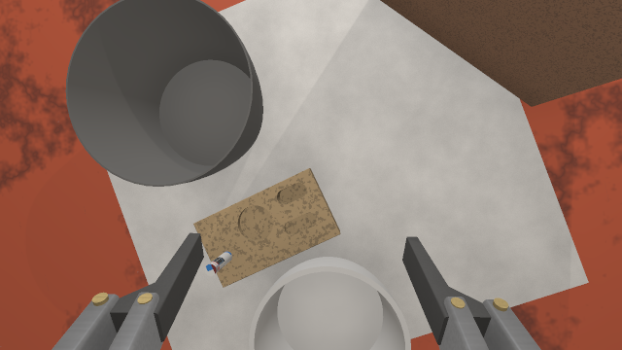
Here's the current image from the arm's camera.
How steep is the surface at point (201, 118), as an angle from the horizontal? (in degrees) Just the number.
0

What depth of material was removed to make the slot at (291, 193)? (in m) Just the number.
0.016

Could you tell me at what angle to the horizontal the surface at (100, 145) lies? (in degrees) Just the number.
86

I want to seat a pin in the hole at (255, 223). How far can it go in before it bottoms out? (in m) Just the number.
0.007

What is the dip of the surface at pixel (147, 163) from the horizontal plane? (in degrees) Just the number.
81

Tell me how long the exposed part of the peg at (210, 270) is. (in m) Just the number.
0.040

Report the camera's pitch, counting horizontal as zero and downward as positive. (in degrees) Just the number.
85

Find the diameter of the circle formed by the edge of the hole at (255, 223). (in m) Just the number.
0.035

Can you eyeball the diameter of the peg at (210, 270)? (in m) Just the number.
0.010

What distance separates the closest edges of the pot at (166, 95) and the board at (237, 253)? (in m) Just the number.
0.036

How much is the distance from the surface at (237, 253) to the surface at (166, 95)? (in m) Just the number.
0.177

